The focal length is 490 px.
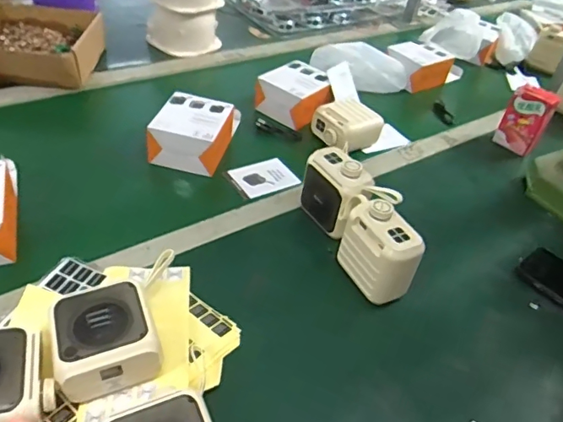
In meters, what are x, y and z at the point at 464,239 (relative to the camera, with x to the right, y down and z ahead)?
(0.248, 0.038, 0.663)

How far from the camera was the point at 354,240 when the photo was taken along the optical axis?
0.561m

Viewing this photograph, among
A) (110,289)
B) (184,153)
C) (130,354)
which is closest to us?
(130,354)

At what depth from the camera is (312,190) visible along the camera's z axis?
2.118 ft

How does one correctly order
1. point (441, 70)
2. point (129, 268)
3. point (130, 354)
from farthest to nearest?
point (441, 70)
point (129, 268)
point (130, 354)

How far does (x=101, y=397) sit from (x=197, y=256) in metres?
0.195

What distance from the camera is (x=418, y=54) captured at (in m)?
0.998

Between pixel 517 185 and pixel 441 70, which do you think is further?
pixel 441 70

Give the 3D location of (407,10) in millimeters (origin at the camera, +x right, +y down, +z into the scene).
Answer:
(333, -531, 1298)

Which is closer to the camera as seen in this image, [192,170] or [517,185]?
[192,170]

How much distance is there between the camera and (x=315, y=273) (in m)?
0.607

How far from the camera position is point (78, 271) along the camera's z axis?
544mm

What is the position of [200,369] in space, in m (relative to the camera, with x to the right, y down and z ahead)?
(-0.078, 0.153, 0.473)

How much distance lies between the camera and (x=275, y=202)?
0.687 meters

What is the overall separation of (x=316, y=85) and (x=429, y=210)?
0.300m

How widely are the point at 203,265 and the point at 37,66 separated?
1.584 feet

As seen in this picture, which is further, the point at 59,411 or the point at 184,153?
the point at 184,153

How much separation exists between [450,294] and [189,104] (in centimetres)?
46.0

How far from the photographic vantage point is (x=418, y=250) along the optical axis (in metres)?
0.525

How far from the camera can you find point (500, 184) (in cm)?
79.6

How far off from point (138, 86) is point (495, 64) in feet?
2.714

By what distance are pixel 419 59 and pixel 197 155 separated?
543mm

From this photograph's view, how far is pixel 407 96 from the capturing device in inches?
42.11
